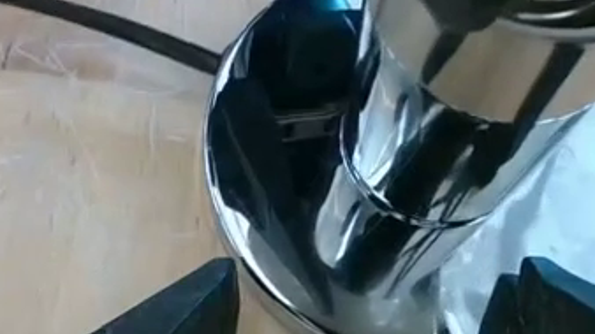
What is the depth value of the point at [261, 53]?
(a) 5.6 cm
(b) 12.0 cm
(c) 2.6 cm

(b) 12.0 cm

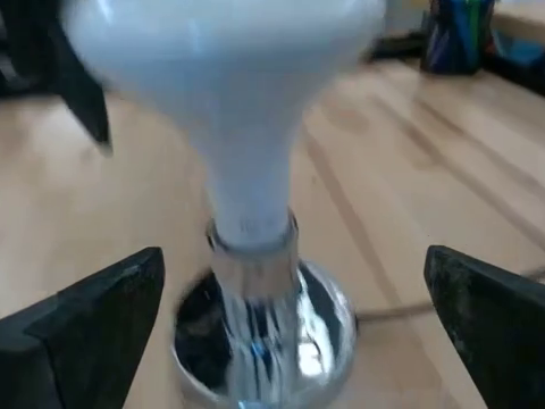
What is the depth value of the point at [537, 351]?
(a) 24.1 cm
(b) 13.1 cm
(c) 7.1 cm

(c) 7.1 cm

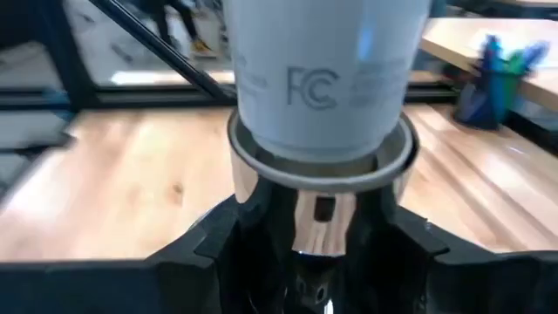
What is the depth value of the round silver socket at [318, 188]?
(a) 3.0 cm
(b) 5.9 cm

(b) 5.9 cm

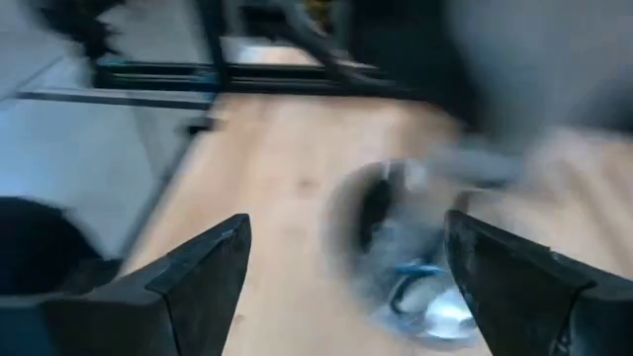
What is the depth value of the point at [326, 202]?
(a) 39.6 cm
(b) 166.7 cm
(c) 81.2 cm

(a) 39.6 cm

